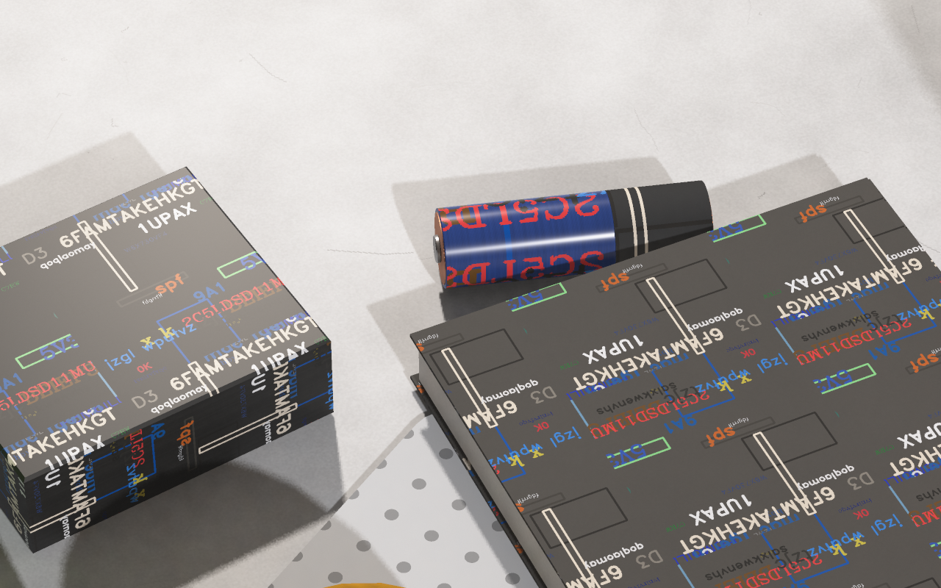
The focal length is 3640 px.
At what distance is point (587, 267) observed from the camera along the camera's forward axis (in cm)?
93.5

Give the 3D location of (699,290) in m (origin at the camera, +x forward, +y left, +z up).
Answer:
(0.916, -0.058, 0.001)

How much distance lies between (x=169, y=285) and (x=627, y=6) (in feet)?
0.593

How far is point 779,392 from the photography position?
892 millimetres

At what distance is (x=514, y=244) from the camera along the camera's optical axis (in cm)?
92.8

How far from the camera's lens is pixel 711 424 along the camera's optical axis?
2.904ft

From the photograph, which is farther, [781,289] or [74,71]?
[74,71]

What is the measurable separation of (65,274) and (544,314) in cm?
12.0

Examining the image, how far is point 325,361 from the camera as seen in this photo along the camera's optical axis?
896 mm

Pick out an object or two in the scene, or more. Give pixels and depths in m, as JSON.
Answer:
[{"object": "battery", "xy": [564, 232], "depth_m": 0.930}]

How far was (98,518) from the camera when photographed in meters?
0.885

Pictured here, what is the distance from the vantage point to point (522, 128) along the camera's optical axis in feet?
3.222

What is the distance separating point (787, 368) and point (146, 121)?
198 millimetres

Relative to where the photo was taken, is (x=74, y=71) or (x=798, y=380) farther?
(x=74, y=71)

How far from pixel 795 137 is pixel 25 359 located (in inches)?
8.86

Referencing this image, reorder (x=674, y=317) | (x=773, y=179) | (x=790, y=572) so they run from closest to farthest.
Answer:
(x=790, y=572), (x=674, y=317), (x=773, y=179)

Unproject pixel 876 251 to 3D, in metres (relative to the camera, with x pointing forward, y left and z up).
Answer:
(0.925, -0.103, 0.011)

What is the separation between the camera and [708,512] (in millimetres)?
866
